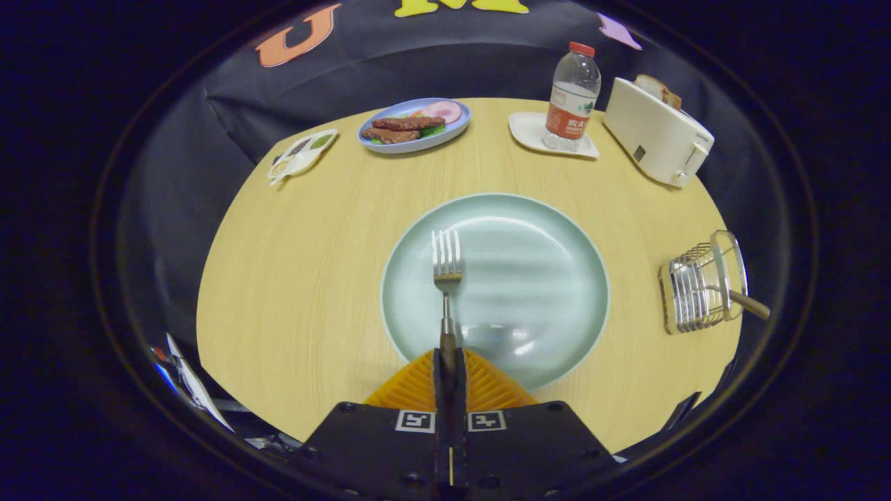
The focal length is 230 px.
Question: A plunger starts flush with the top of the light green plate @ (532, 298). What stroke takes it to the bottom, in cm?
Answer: Around 2.2 cm.

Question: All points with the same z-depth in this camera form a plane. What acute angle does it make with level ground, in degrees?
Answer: Around 26°.

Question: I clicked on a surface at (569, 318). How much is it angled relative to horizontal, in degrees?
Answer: Around 8°.

